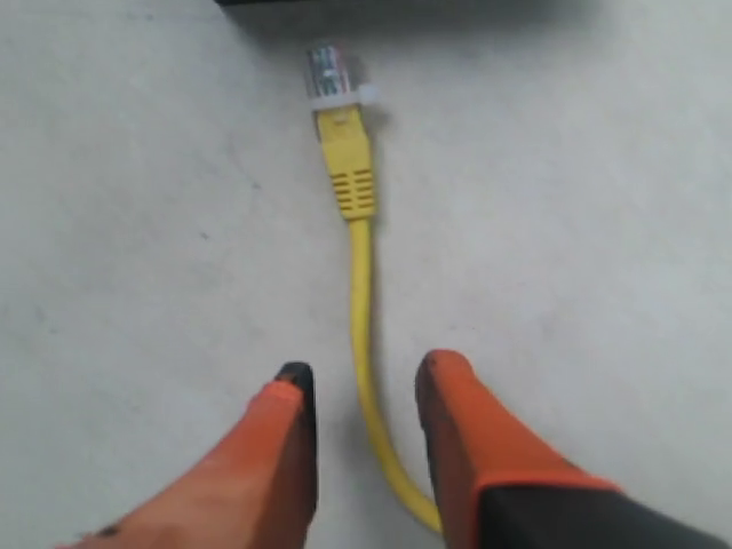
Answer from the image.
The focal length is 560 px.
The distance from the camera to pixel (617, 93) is 14 centimetres.
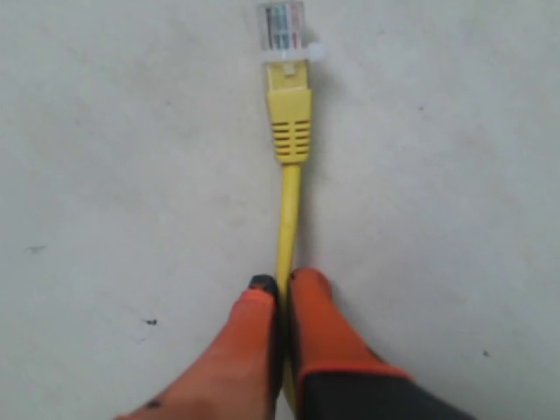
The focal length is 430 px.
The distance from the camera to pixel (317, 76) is 12 centimetres.
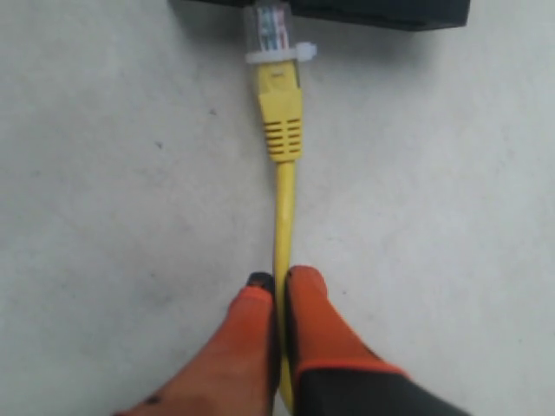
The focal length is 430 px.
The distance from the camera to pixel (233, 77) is 13 centimetres.
